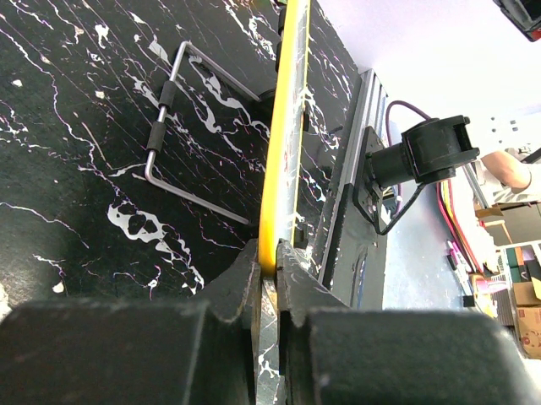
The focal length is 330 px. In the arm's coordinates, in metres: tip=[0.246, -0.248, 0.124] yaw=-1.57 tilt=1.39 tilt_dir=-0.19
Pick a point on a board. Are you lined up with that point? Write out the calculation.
Board: at (281, 187)
Spot straight below the gripper: (143, 284)
Offset right in the picture ≈ -0.026 m, after correcting for the viewing angle (in raw pixels, the point is right of the landing spot)
Offset up in the picture ≈ 0.008 m
Picture right, in the arm's axes = (cos(yaw), sin(yaw)) = (cos(-1.57), sin(-1.57)) = (0.001, -1.000)
Picture up, in the arm's axes = (-sin(yaw), cos(yaw)) = (1.000, 0.001)
Move = offset right × picture right + offset up × picture up = -0.026 × (0.001, -1.000) + 0.008 × (1.000, 0.001) = (0.008, 0.026) m
New position = tip + move = (0.246, -0.248) + (0.008, 0.026) = (0.254, -0.222) m
Distance to move = √(0.008² + 0.026²) = 0.027 m
Lined up (within 0.02 m)? 0.027 ≥ 0.02, so no
